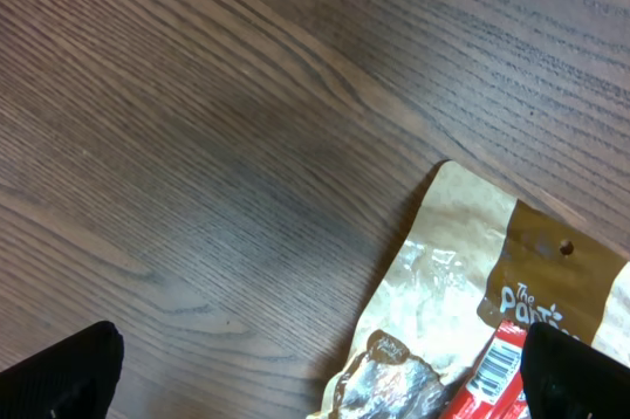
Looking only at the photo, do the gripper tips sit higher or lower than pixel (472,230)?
Lower
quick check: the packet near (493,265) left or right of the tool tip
Right
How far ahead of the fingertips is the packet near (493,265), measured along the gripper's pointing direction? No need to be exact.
Roughly 9 centimeters
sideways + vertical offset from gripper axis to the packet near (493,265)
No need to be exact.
Right: 9 centimeters; down: 3 centimeters
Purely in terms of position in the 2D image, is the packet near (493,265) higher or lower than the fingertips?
Higher
